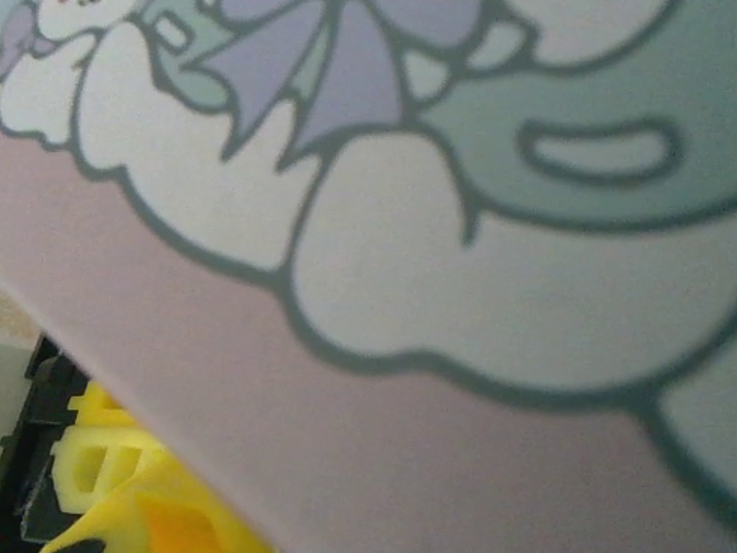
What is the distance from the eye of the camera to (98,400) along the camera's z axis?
0.457ft

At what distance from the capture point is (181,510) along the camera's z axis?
7.0cm

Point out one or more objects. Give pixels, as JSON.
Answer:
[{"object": "tin", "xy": [449, 271]}]

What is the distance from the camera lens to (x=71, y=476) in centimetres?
13.1

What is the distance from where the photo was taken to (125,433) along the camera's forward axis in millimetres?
131

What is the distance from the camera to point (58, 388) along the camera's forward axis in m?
0.15

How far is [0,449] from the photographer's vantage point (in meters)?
0.16

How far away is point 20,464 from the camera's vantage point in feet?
0.48
